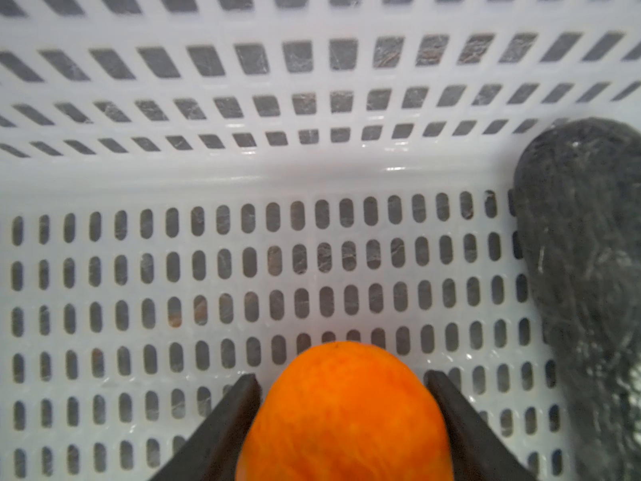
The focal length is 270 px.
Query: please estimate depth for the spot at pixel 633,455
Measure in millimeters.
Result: 75
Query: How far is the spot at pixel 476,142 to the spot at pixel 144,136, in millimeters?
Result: 106
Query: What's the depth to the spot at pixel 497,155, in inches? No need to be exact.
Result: 4
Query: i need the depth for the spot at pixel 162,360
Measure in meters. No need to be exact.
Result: 0.10
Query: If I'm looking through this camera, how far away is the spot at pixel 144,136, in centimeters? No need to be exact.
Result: 8
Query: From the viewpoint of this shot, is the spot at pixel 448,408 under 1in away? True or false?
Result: False
